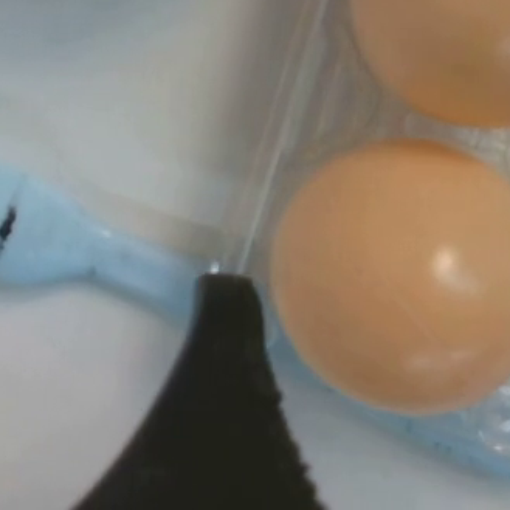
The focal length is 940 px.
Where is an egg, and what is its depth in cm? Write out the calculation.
Position in the image: (410, 262)
Opposite edges: (351, 396), (470, 157)
Size in the image = √((470 − 351)² + (396 − 157)²) = 267 px
True size ≈ 4.4 cm
Distance = focal length × true size ÷ size in the image = 940 × 4.4 ÷ 267 = 15.5 cm
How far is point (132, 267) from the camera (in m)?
0.21
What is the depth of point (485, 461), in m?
0.20
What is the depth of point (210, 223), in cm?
20.7
